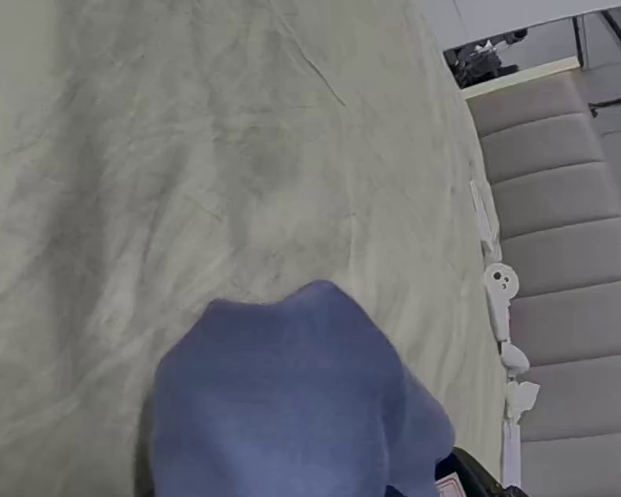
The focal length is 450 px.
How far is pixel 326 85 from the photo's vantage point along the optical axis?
250mm

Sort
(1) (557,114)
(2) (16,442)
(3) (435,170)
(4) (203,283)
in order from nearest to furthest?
(2) (16,442)
(4) (203,283)
(3) (435,170)
(1) (557,114)

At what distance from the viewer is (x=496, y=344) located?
75.7 centimetres

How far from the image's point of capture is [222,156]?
144mm

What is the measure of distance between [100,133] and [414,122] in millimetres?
417

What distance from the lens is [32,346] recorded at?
73 mm

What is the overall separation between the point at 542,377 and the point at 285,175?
0.920 m

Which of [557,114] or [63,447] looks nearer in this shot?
[63,447]

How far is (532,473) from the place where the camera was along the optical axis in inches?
31.49

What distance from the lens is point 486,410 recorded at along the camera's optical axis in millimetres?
542

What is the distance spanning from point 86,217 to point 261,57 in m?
0.125

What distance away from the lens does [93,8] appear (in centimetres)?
10.4

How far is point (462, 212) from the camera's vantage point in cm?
64.8

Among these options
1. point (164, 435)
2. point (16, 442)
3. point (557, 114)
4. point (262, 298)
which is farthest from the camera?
point (557, 114)

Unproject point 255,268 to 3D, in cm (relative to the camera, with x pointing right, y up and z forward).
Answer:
(-1.8, -0.6, 14.6)

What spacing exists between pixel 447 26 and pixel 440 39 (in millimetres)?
160

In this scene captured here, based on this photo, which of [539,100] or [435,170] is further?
[539,100]

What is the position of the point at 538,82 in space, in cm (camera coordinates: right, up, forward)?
(65.6, 48.5, 113.8)

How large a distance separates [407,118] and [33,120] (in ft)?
1.326

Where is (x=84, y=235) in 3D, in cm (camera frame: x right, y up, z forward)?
(-4.9, 0.4, 9.0)

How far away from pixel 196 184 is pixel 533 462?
97.1cm

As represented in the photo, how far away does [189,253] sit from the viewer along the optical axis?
12.0 cm

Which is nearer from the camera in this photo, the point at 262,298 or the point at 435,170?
the point at 262,298
